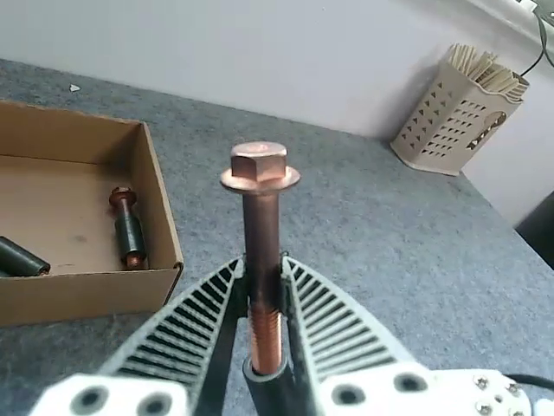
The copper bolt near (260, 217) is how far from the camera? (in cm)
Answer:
10.4 centimetres
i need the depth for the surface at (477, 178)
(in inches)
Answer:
30.8 inches
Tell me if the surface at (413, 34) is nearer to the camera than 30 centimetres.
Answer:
no
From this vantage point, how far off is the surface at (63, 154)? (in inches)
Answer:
12.3 inches
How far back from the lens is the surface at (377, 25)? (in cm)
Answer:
51.5 centimetres
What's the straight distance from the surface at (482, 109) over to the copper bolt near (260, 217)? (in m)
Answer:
0.595 metres
